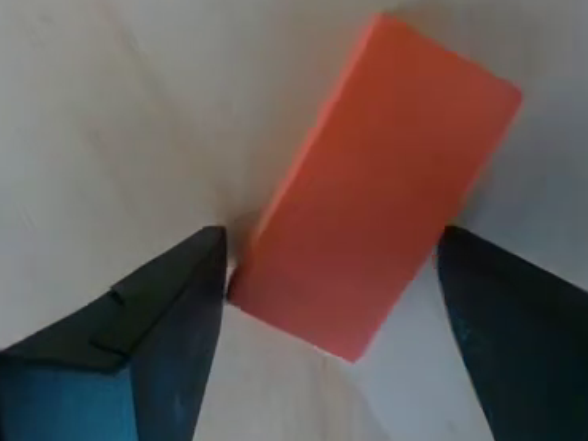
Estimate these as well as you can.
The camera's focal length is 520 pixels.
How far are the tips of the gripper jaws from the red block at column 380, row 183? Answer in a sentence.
Measured at the fingertips, my distance to the red block at column 380, row 183 is 0.8 inches.
